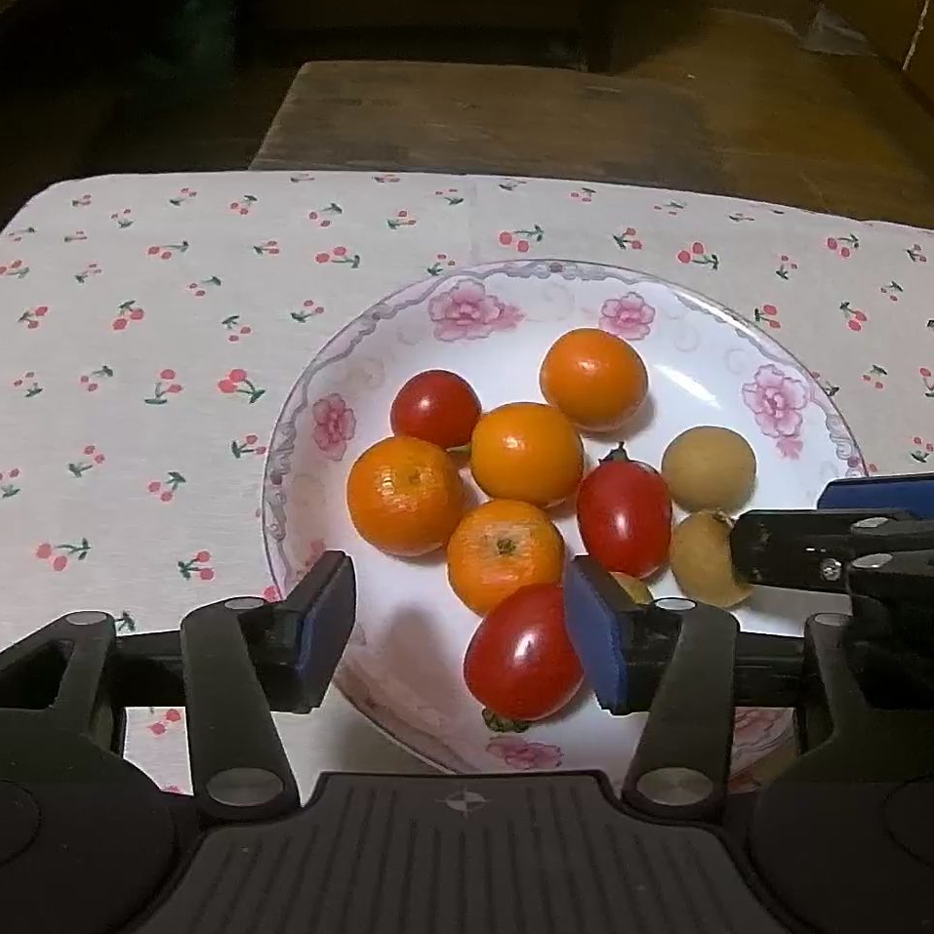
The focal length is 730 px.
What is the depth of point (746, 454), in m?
0.219
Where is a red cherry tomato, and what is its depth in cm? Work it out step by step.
Position in the image: (436, 407)
Endpoints: (397, 395), (477, 419)
Size in the image = √((477 - 397)² + (419 - 395)²) = 84 px
Physical size ≈ 2.6 cm
Depth = focal length × physical size / size in the image = 730 × 2.6 / 84 = 22.6 cm
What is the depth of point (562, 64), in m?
0.982
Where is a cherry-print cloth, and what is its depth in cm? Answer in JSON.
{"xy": [67, 446], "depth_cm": 24.0}
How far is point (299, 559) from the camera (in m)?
0.190
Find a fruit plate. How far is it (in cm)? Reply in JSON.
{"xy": [485, 323], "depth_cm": 26.2}
